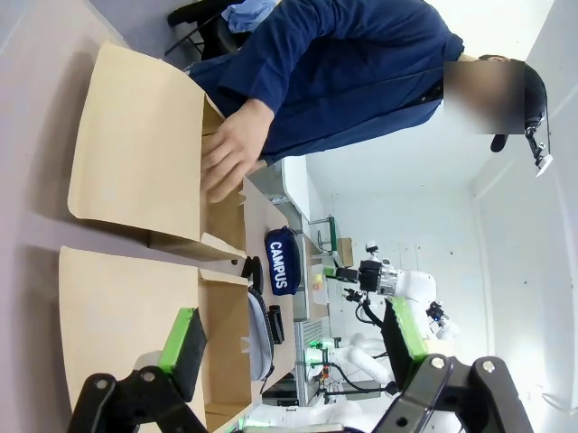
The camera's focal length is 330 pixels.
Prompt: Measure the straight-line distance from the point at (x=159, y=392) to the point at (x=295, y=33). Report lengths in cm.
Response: 55.3 cm

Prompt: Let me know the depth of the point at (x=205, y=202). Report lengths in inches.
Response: 24.5 in

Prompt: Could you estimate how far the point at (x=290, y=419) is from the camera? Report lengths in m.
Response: 0.944 m

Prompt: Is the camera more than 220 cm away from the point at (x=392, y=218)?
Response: Yep

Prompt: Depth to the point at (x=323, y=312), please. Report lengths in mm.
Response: 2539 mm

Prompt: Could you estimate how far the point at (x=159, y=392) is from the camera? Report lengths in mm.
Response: 89 mm

